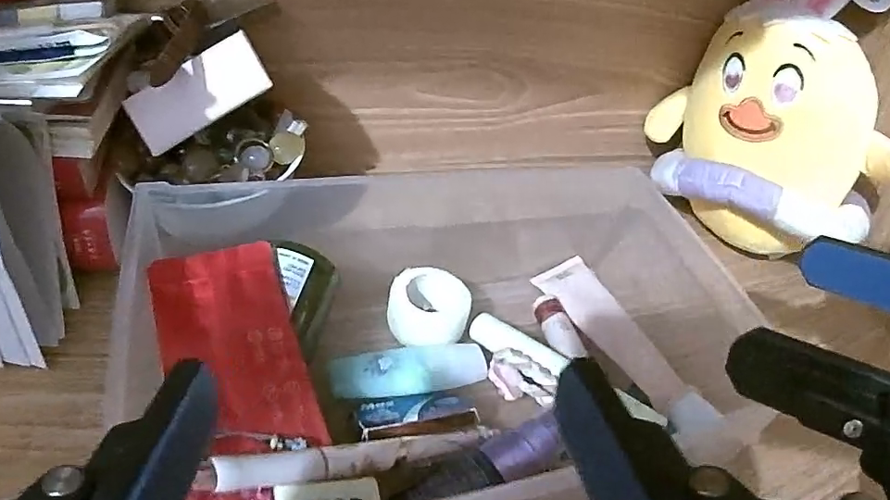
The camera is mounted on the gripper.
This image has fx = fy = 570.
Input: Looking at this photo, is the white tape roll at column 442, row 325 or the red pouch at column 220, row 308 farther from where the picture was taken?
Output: The white tape roll
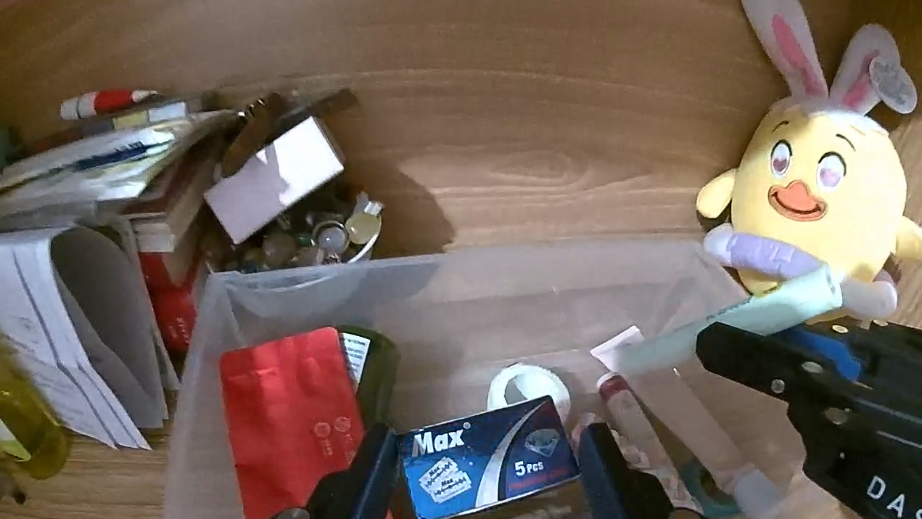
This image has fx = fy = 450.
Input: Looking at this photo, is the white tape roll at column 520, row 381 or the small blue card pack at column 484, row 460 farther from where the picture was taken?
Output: The white tape roll
